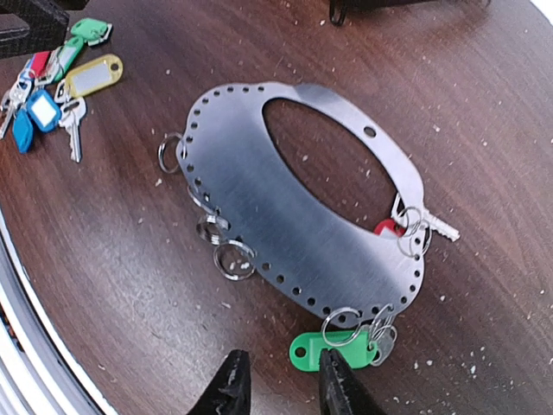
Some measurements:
Prompt: Discarding the one that sits higher in the picture, which of the red-tagged key at x=386, y=226 or the silver key at x=73, y=110 is kept?
Response: the red-tagged key

Prompt: Hooking the yellow-tagged key at x=98, y=73 and towing it leftward across the picture would take it which way, away from the centre or toward the centre?
Response: away from the centre

Prompt: If this image were mirrored top-to-bottom, would the red-tagged key at x=386, y=226 then be to the left or right of the silver key at x=73, y=110?
Response: right

Prompt: A tray lid slides in from the camera's right side. Which is hidden first: the yellow-tagged key at x=98, y=73 or the red-tagged key at x=386, y=226?
Response: the red-tagged key

